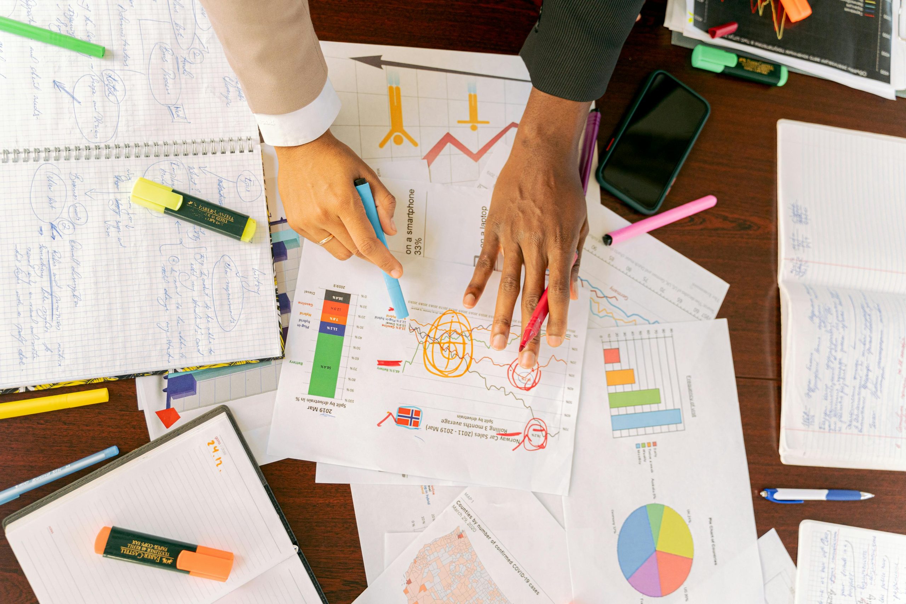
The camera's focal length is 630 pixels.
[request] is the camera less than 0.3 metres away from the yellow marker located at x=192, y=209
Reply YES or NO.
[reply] NO
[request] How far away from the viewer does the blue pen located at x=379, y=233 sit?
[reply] approx. 0.609 metres
